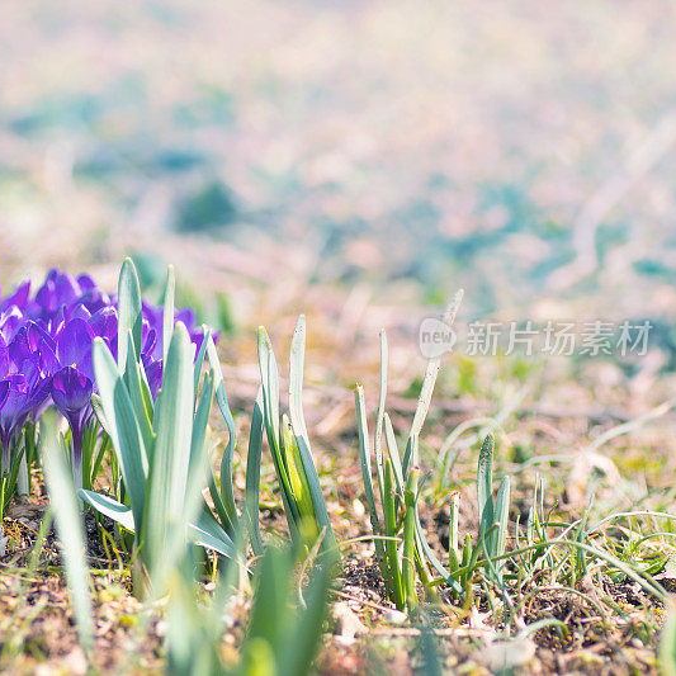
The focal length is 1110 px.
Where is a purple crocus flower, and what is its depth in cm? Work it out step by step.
Pixel: (75, 383)
Edges: (74, 318), (78, 485)
Apparent size = √((78 − 74)² + (485 − 318)²) = 167 px
Real size ≈ 8.7 cm
Distance from the camera = focal length × real size ÷ apparent size = 1110 × 8.7 ÷ 167 = 57.8 cm
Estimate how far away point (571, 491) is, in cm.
76.4
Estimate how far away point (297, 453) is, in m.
0.594
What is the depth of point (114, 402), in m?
0.544
